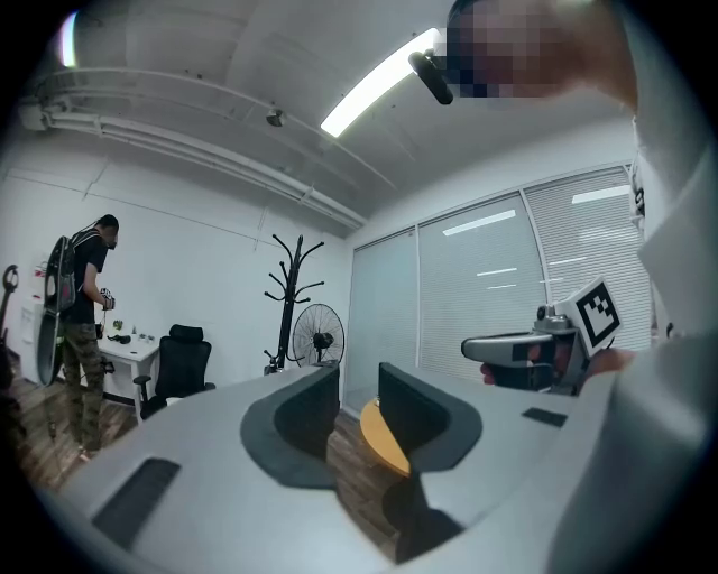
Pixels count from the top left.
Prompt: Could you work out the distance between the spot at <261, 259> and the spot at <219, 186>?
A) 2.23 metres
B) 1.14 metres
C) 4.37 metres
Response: B) 1.14 metres

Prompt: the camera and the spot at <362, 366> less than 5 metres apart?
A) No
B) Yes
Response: B) Yes

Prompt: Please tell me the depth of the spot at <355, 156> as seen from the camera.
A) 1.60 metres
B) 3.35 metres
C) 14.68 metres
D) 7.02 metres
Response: A) 1.60 metres

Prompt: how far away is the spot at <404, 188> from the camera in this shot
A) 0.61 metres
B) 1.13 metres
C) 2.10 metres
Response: C) 2.10 metres

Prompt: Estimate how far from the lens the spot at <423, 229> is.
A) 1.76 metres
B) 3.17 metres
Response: A) 1.76 metres

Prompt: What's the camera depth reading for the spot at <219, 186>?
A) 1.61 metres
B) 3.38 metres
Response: A) 1.61 metres

